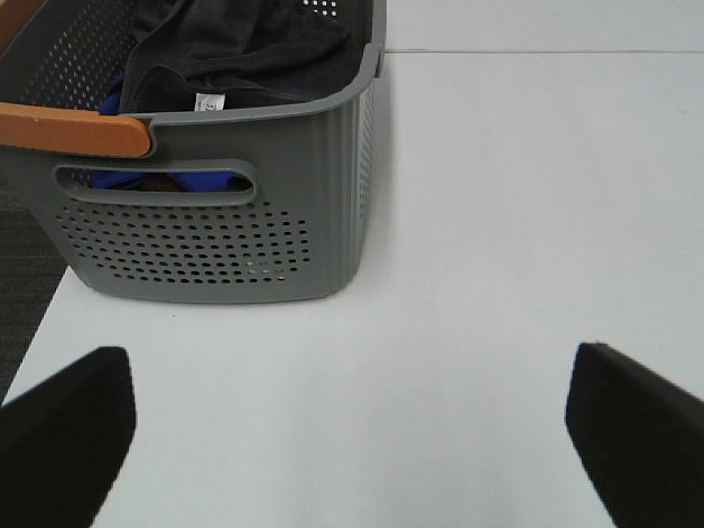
Which one is closer to the lens, pixel (399, 201) or the orange-brown handle at (68, 130), in this image?
=> the orange-brown handle at (68, 130)
Which object has the greater depth, the dark charcoal towel at (237, 46) or pixel (128, 225)?
=> the dark charcoal towel at (237, 46)
If I'm looking through this camera, how far away is the grey perforated basket at (209, 237)?
=> ~14.7 in
Hey, which is nearer the camera, pixel (624, 219) or pixel (314, 206)?
=> pixel (314, 206)
I want to know how far pixel (529, 182) is from the camera.
=> ~20.8 in
what is distance of pixel (51, 318) to the camera
=> ~17.3 in
What distance separates pixel (391, 387) from the camera?
=> ~15.6 in
How far apart are pixel (314, 206) and the grey perforated basket at (209, 237) in real space, point to point?
=> ~3.0 in
